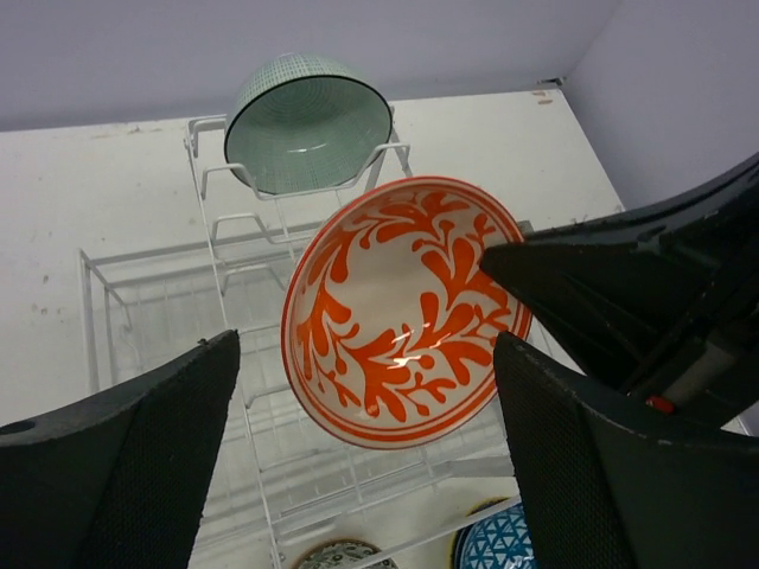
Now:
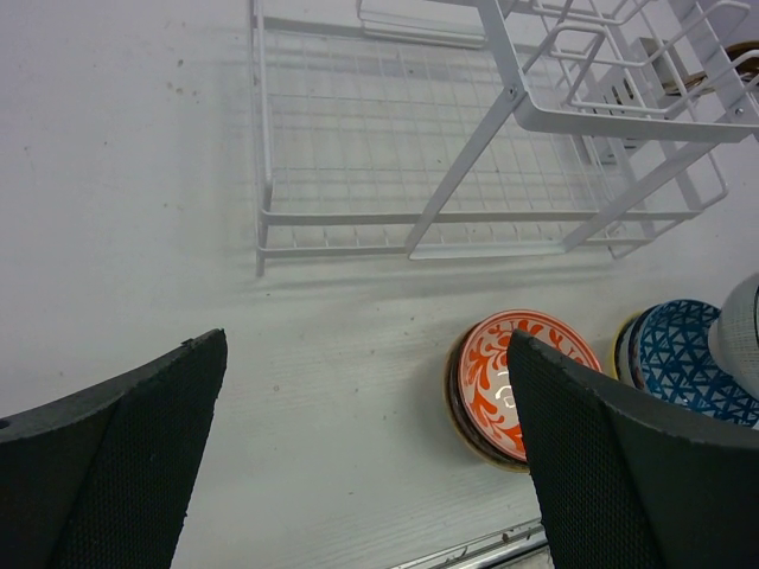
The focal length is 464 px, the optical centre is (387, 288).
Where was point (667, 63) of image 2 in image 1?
hidden
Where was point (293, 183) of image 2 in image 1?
hidden
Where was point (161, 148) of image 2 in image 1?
[24, 380]
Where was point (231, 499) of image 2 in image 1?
out of view
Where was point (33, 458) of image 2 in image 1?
on the gripper
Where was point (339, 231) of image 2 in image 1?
hidden
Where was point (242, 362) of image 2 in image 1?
out of view
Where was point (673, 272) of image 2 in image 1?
hidden
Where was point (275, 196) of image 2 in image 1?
hidden
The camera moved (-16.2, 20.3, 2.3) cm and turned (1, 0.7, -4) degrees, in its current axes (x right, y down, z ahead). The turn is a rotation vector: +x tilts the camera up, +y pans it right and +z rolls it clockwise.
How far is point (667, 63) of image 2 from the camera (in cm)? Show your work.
Same point in image 1: hidden, so can't triangulate
Estimated depth ~ 45.4 cm
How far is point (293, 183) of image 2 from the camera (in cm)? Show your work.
Same point in image 1: hidden, so can't triangulate
Estimated depth ~ 44.7 cm
